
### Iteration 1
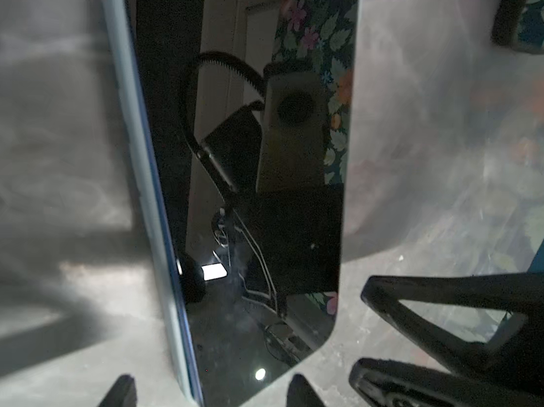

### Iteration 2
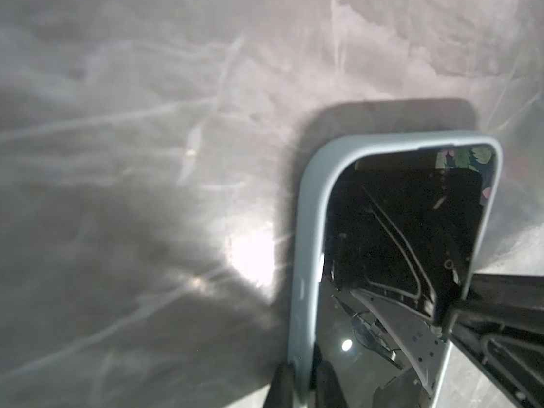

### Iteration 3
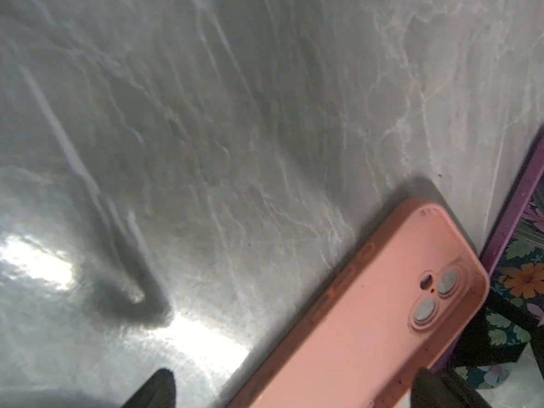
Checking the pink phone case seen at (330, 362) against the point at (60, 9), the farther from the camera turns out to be the pink phone case seen at (330, 362).
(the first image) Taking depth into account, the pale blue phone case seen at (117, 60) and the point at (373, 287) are 147 mm apart.
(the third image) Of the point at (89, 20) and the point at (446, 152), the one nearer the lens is the point at (89, 20).
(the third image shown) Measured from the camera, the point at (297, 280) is 122 mm away.
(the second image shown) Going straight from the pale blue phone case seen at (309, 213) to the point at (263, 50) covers 36 mm.
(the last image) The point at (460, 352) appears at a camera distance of 167 mm.
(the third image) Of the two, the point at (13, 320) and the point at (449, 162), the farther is the point at (449, 162).
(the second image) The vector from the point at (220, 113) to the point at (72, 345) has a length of 51 mm.
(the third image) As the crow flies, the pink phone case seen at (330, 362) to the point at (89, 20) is 147 mm.
